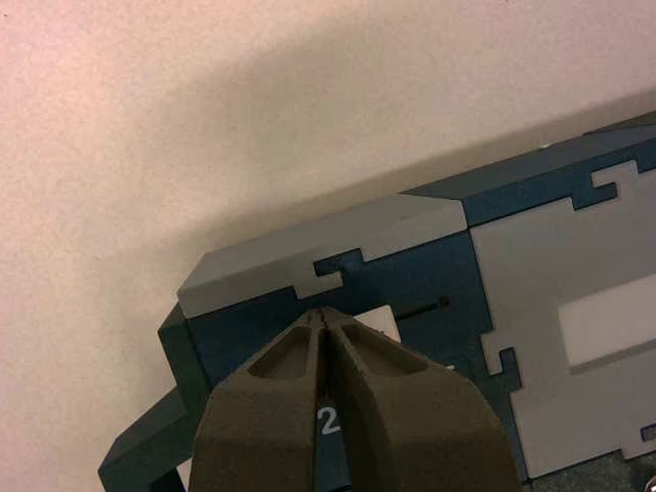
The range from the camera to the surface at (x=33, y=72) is 201 mm.
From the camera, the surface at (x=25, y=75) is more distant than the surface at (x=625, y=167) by 43 mm.
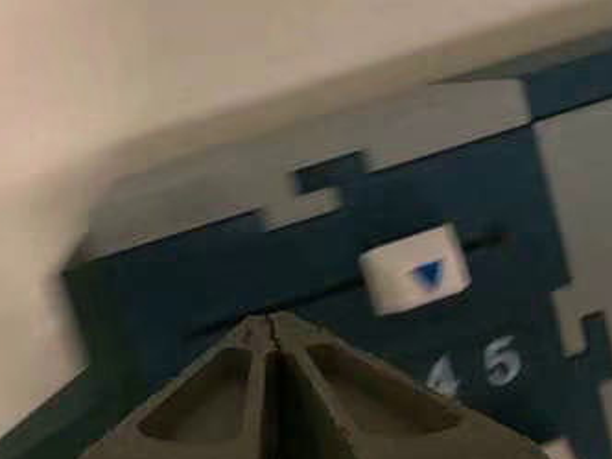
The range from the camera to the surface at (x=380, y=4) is 256 mm.
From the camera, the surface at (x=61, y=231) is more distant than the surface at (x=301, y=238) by 75 mm.
